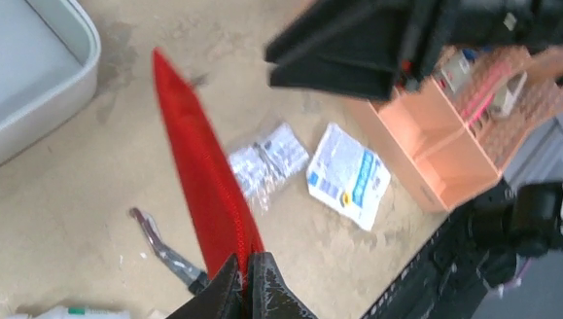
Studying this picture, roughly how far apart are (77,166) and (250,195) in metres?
0.183

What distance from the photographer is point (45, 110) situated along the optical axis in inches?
13.63

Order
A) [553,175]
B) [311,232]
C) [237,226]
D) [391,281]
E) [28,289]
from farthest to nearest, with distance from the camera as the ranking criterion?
[553,175] > [391,281] > [311,232] > [28,289] > [237,226]

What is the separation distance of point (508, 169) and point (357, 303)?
0.360 metres

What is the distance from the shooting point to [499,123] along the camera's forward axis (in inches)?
26.04

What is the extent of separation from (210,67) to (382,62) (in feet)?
0.893

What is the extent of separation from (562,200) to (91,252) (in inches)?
20.57

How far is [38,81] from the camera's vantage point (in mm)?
400

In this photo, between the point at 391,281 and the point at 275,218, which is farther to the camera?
the point at 391,281

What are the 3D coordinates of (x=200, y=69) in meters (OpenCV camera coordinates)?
(-0.093, -0.102, 0.485)

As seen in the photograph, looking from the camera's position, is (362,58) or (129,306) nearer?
(362,58)

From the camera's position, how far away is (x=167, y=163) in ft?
1.462

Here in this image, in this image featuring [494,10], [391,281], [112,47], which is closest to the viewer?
[494,10]

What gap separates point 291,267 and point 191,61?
0.263 meters

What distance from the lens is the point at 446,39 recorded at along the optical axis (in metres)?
0.252

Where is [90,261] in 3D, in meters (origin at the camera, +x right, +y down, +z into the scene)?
(-0.184, 0.098, 0.393)

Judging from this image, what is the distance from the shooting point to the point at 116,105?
17.11 inches

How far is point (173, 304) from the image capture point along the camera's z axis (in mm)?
418

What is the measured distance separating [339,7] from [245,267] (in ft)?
0.646

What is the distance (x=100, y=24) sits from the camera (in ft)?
1.462

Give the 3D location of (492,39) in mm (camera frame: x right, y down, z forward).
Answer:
(130, -73, 264)

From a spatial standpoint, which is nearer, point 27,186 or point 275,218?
point 27,186

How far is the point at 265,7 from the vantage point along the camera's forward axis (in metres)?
0.541
